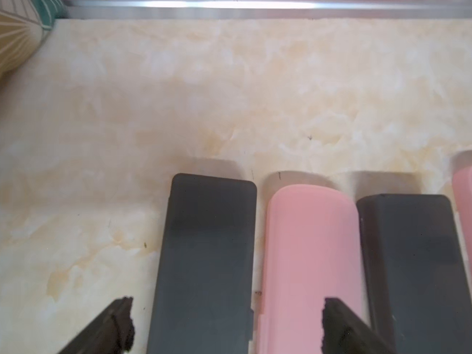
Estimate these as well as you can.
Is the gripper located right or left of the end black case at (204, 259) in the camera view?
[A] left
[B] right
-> B
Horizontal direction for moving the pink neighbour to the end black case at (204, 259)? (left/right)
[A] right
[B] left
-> B
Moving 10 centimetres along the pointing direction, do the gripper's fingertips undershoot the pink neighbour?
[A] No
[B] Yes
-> A
